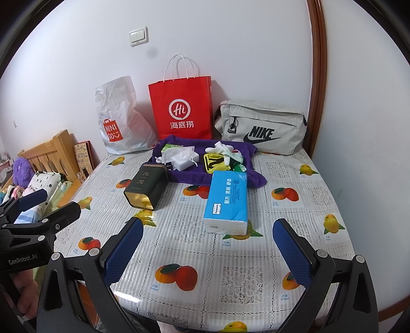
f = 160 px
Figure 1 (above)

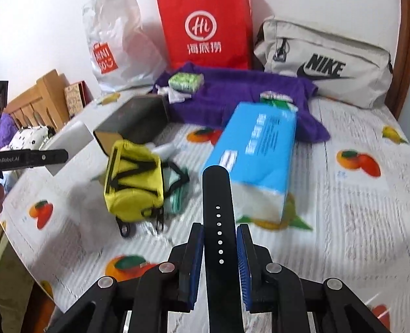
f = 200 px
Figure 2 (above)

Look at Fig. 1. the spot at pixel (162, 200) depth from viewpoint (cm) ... 42
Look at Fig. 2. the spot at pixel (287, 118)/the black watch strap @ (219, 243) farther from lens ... spot at pixel (287, 118)
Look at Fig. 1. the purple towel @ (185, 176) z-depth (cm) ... 45
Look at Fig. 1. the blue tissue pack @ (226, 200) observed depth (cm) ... 33
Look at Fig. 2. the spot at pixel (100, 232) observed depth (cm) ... 23
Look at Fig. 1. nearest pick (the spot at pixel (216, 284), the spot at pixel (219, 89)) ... spot at pixel (216, 284)
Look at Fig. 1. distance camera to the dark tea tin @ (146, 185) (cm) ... 37
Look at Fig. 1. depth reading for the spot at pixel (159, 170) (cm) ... 42
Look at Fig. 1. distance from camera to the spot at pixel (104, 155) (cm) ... 84
